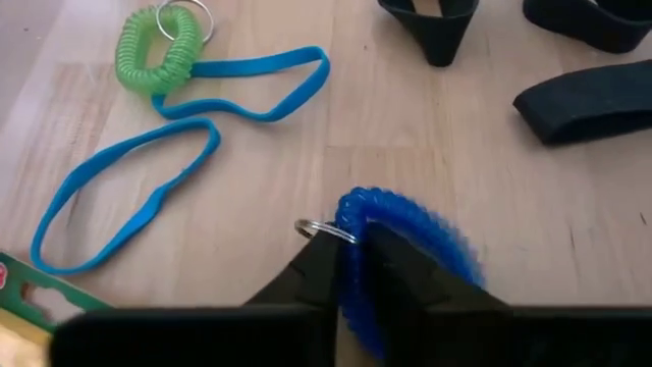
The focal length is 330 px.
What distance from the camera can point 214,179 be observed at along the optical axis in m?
0.123

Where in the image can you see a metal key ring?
(340, 234)

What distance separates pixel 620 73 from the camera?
0.110 metres

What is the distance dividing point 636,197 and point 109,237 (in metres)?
0.181

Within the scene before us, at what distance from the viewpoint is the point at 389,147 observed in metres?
0.122

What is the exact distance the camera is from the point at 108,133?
0.134 meters

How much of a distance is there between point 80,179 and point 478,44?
0.166 metres

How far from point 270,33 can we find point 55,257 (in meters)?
0.121

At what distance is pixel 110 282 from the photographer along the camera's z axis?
4.39 inches

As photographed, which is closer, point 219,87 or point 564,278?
point 564,278

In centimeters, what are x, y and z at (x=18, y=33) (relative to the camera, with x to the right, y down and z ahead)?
(-14.8, -7.2, 15.9)

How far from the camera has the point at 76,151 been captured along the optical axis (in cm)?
13.2

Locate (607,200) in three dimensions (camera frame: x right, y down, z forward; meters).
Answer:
(0.094, 0.006, 0.109)

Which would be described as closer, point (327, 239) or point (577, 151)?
point (327, 239)

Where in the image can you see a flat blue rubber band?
[133,199]

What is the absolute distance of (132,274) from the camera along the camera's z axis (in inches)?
4.42

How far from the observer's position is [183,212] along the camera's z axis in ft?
0.390

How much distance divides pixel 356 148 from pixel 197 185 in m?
0.060

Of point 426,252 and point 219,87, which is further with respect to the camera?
point 219,87
